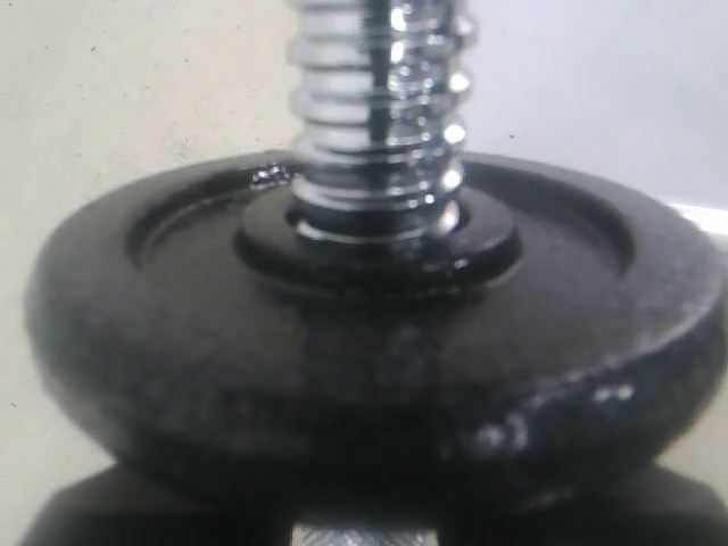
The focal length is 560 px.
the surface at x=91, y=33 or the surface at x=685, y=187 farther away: surface at x=91, y=33
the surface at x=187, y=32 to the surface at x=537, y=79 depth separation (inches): 2.7
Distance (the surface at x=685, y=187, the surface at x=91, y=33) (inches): 13.5
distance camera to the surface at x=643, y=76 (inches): 9.8
